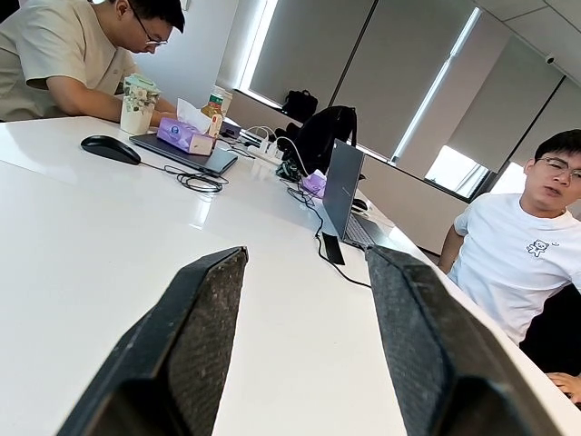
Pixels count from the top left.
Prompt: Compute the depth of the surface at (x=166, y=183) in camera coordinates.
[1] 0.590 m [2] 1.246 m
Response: [1] 0.590 m

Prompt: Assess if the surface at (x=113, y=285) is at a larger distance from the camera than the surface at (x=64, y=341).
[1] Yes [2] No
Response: [1] Yes

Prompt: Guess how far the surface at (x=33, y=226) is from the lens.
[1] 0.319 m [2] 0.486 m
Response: [1] 0.319 m

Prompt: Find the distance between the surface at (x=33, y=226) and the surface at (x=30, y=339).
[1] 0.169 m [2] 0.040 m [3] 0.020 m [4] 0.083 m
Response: [1] 0.169 m

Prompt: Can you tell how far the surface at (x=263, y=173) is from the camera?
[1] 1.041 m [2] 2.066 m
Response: [1] 1.041 m

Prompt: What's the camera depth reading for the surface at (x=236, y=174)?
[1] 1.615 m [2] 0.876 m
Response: [2] 0.876 m

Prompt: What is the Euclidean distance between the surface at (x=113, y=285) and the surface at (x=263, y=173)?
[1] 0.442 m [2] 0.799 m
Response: [2] 0.799 m

